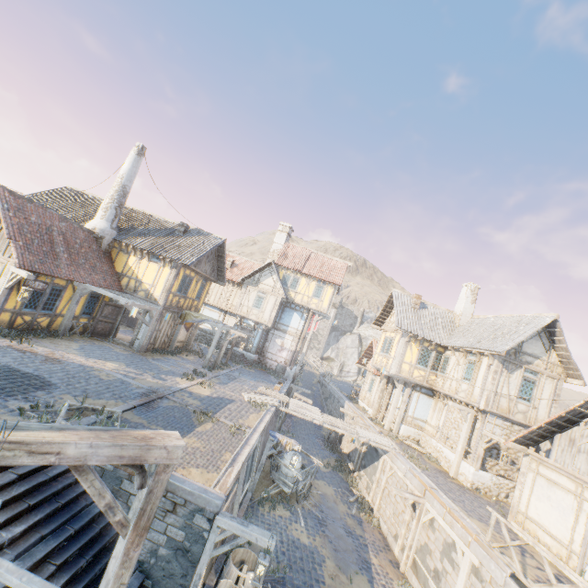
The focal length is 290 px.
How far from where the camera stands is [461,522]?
34.5ft

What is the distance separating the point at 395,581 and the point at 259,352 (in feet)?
63.6

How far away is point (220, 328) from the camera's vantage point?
2034cm

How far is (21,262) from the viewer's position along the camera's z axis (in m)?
12.1

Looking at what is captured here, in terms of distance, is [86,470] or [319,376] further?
[319,376]

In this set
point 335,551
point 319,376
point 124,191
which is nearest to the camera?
point 335,551

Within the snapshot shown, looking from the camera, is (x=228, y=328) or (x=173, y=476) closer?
(x=173, y=476)

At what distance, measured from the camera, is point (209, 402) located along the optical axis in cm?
1345

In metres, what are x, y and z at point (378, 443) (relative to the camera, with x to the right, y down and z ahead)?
(4.72, 8.39, 16.52)

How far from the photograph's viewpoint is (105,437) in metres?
2.51

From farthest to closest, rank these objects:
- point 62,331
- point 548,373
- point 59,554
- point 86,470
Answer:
point 548,373 → point 62,331 → point 59,554 → point 86,470

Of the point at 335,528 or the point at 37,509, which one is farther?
the point at 335,528

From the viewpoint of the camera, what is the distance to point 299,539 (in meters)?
11.8

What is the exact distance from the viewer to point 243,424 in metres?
12.4

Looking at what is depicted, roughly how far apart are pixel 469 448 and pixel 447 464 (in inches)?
68.3

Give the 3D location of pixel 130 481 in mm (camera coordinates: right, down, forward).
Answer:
(-4066, 4658, 7289)

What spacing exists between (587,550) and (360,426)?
1145cm

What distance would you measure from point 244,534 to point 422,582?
30.2ft

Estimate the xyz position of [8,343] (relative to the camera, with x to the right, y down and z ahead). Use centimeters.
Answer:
(-1141, 197, 1176)

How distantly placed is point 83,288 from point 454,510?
19619mm

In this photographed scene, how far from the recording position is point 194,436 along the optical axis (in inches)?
385

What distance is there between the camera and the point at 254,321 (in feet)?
88.7

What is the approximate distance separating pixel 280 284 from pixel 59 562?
23.1m
